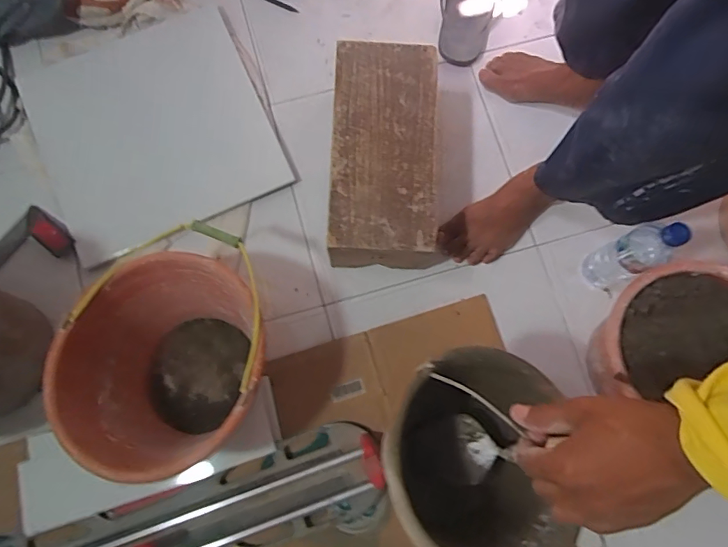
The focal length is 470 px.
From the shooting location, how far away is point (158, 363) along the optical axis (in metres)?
0.795

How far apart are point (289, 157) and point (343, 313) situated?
1.040 feet

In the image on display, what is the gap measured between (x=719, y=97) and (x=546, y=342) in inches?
19.43

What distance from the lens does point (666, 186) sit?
648 mm

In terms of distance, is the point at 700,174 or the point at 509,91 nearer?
the point at 700,174

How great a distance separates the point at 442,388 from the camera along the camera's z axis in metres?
0.660

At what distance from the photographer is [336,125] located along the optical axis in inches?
29.61

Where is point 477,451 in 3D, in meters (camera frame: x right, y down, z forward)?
(0.149, 0.232, 0.619)

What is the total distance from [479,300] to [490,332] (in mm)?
60

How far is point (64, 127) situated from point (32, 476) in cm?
61.8

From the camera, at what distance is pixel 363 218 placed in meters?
0.724

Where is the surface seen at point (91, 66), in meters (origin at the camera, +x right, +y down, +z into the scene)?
(-0.530, -0.401, 0.922)

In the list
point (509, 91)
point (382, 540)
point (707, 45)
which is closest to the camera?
point (707, 45)

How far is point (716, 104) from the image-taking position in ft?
1.427

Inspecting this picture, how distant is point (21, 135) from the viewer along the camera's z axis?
0.884 m

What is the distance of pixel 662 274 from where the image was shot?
2.180ft

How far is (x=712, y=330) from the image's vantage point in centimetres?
65.0

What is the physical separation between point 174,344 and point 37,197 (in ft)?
1.219

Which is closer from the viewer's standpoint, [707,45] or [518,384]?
[707,45]

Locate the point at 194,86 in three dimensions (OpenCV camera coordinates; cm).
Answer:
(-34.6, -38.1, 96.9)

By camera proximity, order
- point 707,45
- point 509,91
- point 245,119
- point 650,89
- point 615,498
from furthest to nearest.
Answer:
point 245,119 → point 509,91 → point 650,89 → point 707,45 → point 615,498

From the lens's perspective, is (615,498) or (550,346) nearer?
(615,498)

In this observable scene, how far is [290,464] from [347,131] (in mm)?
541
